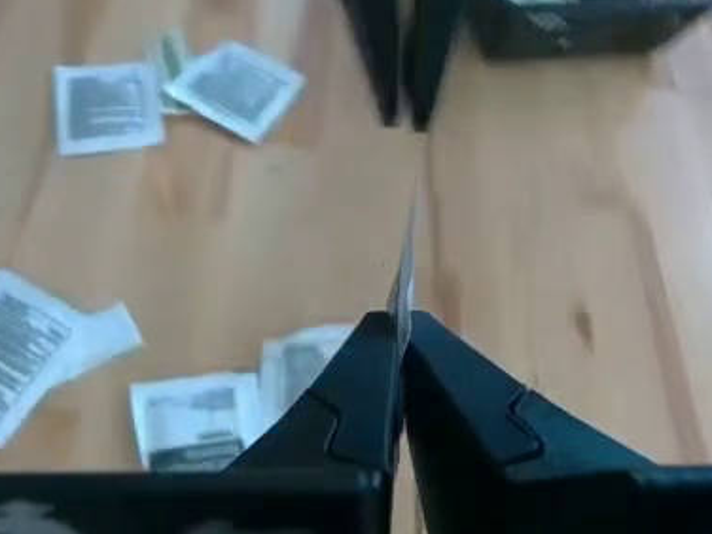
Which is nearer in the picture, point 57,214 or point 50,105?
point 57,214

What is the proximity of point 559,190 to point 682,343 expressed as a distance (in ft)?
0.317

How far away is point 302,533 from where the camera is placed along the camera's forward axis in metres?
0.035

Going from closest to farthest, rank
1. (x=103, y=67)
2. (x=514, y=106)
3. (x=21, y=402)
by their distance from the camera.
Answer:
1. (x=21, y=402)
2. (x=103, y=67)
3. (x=514, y=106)

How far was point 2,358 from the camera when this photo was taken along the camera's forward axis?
0.242m

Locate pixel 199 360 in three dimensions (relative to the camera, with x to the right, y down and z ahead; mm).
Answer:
(-64, 38, 256)

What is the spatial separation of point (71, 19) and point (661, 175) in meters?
0.340

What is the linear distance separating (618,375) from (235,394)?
0.563ft

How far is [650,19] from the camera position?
1.152ft

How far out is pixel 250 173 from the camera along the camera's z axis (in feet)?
0.994

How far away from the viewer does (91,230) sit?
0.902ft

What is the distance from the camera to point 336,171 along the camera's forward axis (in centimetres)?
31.2

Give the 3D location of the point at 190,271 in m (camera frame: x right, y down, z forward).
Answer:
(-0.073, 0.002, 0.273)

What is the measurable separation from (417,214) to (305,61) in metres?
0.114

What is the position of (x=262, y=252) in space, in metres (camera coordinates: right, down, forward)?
(-0.043, -0.007, 0.284)

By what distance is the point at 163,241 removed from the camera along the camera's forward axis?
10.95 inches

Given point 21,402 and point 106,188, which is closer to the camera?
point 21,402

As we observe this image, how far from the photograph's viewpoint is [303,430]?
0.067 meters

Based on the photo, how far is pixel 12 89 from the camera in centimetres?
30.3

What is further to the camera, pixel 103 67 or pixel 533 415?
pixel 103 67

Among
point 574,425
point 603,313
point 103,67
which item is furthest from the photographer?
point 103,67

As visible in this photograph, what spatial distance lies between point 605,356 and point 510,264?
0.199 ft

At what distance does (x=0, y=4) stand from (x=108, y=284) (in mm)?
187
